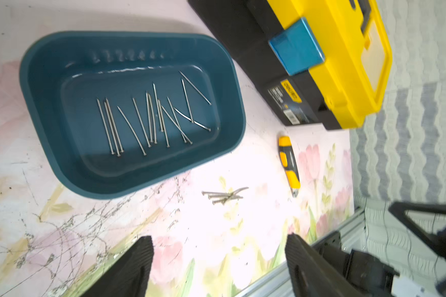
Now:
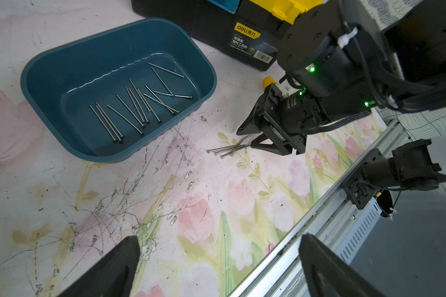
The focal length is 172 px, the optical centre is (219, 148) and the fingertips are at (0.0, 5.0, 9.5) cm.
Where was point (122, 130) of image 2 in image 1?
[124, 144]
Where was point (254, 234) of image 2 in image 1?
[212, 286]
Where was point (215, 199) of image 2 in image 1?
[190, 244]
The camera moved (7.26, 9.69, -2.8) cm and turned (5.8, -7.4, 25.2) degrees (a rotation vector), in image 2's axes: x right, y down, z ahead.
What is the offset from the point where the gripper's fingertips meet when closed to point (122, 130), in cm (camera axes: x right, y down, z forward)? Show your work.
In image 1: (124, 144)
Lens distortion: small
Corrected for the turn = (124, 144) rotated by (-5.8, 7.4, -25.2) degrees = (160, 195)
Shift in y = 195 - 130 = 65 px
Pixels from centre = 195 - 148 = 47 px
Depth = (focal length * move down - pixels from centre * move ahead) / shift = (172 * 9.69 - 47 * (-2.8)) / 65 = (1666.68 - (-131.6)) / 65 = 1798.28 / 65 = 27.7 cm
Right of the camera ≈ -15.6 cm
Down from the camera ≈ -2.7 cm
Offset = (right, down, depth) - fingertips = (-15.6, -2.7, 27.7) - (0.0, 5.0, 9.5) = (-15.6, -7.7, 18.2) cm
Between the fingers? no
